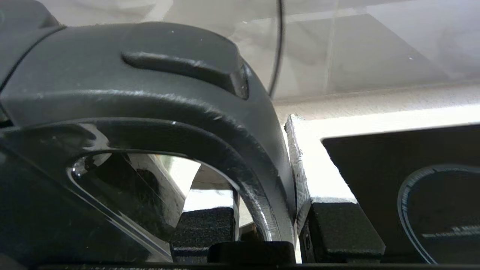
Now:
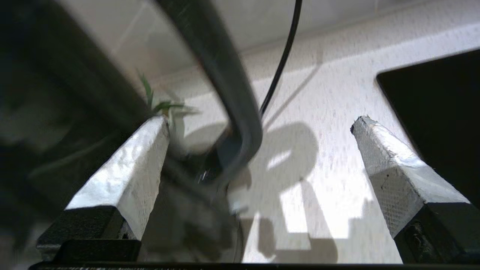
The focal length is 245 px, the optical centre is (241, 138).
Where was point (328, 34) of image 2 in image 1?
[290, 105]
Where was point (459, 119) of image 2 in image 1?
[369, 178]
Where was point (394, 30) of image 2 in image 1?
[335, 109]
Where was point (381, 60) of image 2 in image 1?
[326, 129]
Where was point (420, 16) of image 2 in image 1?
[351, 103]
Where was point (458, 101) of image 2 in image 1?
[370, 166]
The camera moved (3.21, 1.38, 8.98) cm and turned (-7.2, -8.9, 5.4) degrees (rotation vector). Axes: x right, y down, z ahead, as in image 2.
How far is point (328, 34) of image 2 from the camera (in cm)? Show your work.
In image 1: (290, 105)
Lens distortion: small
With the camera's turn undone = (290, 105) rotated by (7.2, 8.9, -5.4) degrees = (328, 64)
Disparity in y = 64 − 34 = 30 px
Pixels from centre = 64 − 138 = -74 px
Depth = (focal length × move down − pixels from centre × move ahead) / disparity = (245 × 1.38 − (-74) × 8.98) / 30 = (338.1 − (-664.52)) / 30 = 1002.62 / 30 = 33.4 cm
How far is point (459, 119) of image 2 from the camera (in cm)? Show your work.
In image 1: (369, 178)
Lens distortion: small
With the camera's turn undone = (369, 178) rotated by (7.2, 8.9, -5.4) degrees = (423, 134)
Disparity in x = 423 − 459 = -36 px
Pixels from centre = 423 − 241 = 182 px
Depth = (focal length × move right − pixels from centre × move ahead) / disparity = (245 × 3.21 − 182 × 8.98) / (-36) = (786.45 − 1634.36) / (-36) = -847.91 / (-36) = 23.6 cm
